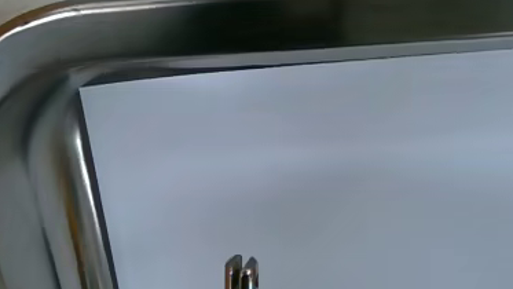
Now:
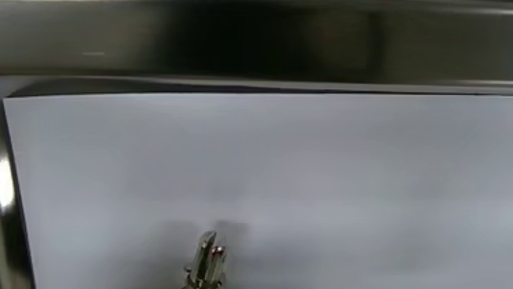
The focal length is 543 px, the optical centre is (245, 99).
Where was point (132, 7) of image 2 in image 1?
[171, 12]
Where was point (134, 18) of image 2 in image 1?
[173, 19]
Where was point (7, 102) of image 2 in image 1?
[82, 90]
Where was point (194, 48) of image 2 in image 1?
[213, 35]
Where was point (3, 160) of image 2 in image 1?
[80, 132]
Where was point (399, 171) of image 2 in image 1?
[379, 119]
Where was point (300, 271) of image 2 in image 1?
[311, 205]
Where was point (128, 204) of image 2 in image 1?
[174, 160]
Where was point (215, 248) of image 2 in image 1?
moved
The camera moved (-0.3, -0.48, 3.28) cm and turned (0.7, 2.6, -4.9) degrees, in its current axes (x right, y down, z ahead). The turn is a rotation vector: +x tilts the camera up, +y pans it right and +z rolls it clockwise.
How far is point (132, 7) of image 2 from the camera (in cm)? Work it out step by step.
In image 1: (171, 12)
Lens distortion: small
With the camera's turn undone = (171, 12) rotated by (-0.7, -2.6, 4.9) degrees = (153, 11)
Shift in x = 153 - 132 = 21 px
Pixels from centre = 153 - 245 = -92 px
Depth = (focal length * move right - pixels from centre * move ahead) / shift = (543 * (-0.3) - (-92) * 3.28) / 21 = (-162.9 - (-301.76)) / 21 = 138.86 / 21 = 6.6 cm
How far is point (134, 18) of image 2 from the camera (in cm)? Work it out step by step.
In image 1: (173, 19)
Lens distortion: small
With the camera's turn undone = (173, 19) rotated by (-0.7, -2.6, 4.9) degrees = (155, 18)
Shift in x = 155 - 134 = 21 px
Pixels from centre = 155 - 245 = -90 px
Depth = (focal length * move right - pixels from centre * move ahead) / shift = (543 * (-0.3) - (-90) * 3.28) / 21 = (-162.9 - (-295.2)) / 21 = 132.3 / 21 = 6.3 cm
